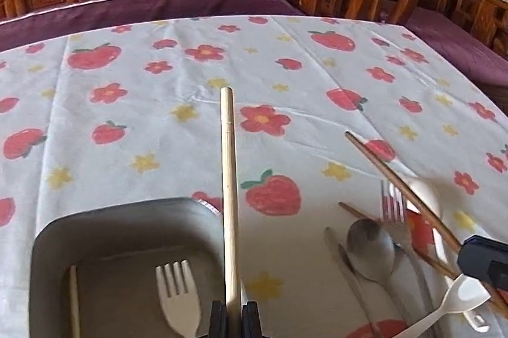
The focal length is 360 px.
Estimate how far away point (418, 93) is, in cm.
45.8
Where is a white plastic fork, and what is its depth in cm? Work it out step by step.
Position in the image: (181, 299)
Edges: (160, 305), (198, 297)
Apparent size = sqrt((198 - 160)^2 + (305 - 297)^2) = 39 px
Real size ≈ 2.6 cm
Distance from the camera = focal length * real size / apparent size = 360 * 2.6 / 39 = 24.0 cm
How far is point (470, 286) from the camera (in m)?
0.253
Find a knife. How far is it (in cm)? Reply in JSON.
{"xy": [356, 279], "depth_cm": 26.5}
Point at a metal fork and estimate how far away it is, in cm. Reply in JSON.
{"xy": [395, 205], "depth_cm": 30.0}
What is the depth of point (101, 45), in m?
0.476
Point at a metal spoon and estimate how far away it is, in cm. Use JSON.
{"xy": [369, 246], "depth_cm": 27.0}
